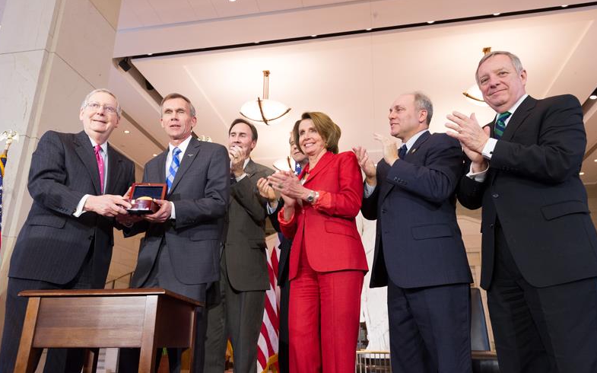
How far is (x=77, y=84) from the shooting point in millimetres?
3471

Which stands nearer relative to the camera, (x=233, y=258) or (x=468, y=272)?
(x=468, y=272)

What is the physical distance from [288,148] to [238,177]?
20.9ft

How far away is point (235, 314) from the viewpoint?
2.47 metres

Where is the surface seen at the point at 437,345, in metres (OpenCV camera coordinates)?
(0.55, 0.63, 1.84)

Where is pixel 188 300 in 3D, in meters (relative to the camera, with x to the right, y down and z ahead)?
(-0.44, 0.45, 1.83)

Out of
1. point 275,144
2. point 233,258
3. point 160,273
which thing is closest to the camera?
point 160,273

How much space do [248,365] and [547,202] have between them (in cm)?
165

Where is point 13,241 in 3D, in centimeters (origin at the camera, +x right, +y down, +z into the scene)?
(-173, 33, 280)

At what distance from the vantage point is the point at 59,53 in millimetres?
3328

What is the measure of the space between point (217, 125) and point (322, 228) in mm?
6267

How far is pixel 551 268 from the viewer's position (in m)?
1.60

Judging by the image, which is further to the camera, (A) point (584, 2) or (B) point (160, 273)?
(A) point (584, 2)

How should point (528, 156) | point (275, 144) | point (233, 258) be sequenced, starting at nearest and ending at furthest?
point (528, 156) < point (233, 258) < point (275, 144)

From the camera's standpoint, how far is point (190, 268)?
6.52 ft

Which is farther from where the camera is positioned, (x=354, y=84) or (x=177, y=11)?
(x=354, y=84)

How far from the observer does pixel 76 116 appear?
3.40 meters

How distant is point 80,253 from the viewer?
199 centimetres

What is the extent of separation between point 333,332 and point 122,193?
1227 mm

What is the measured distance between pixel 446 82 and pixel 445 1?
6.34 feet

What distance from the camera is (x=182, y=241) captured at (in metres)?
2.04

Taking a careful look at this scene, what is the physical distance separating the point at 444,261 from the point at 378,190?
0.57 m

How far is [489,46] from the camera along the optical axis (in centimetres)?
582
